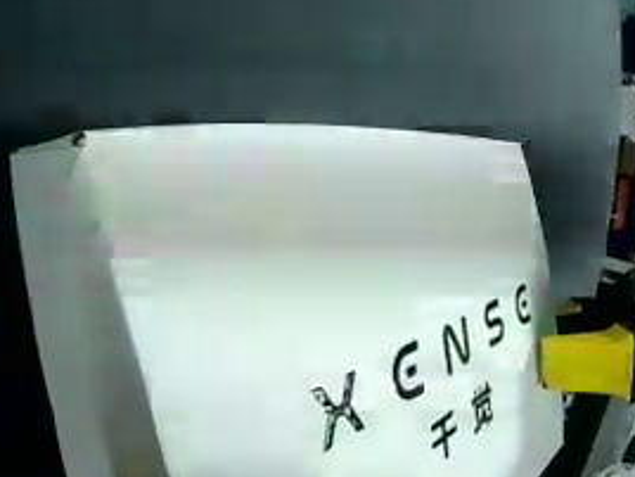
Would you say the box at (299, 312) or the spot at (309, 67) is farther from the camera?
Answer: The farther one is the spot at (309, 67).
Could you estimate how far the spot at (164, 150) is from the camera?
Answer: The spot at (164, 150) sits about 9.4 cm away.
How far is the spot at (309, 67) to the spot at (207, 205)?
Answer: It's about 9.3 cm.
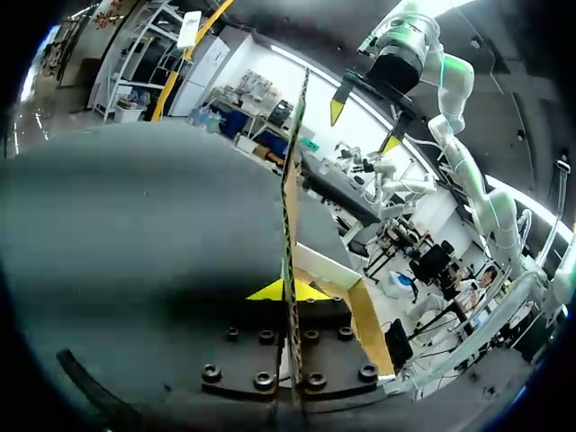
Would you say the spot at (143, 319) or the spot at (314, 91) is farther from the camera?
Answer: The farther one is the spot at (314, 91).
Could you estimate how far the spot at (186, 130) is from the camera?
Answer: The spot at (186, 130) sits about 52.3 cm away.
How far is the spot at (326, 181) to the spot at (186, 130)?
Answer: It's about 98.8 cm.
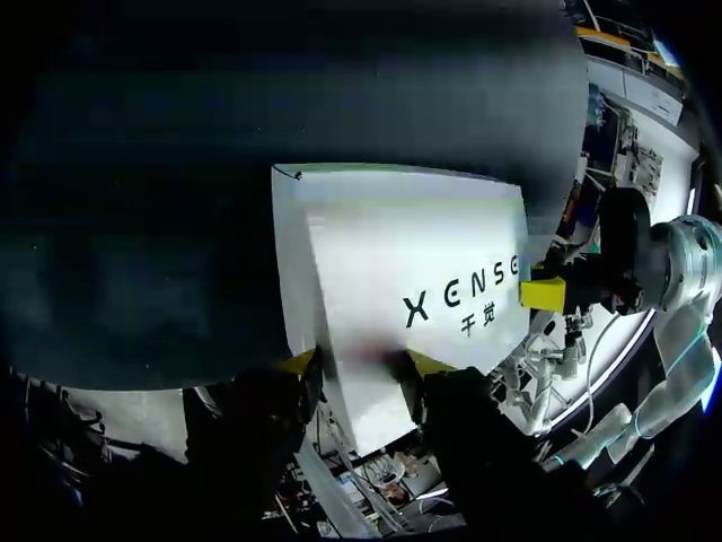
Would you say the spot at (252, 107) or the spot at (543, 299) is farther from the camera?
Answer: The farther one is the spot at (543, 299).
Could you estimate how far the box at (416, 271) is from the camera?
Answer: The box at (416, 271) sits about 10.8 cm away.
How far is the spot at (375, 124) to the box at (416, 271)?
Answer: It's about 9.2 cm.
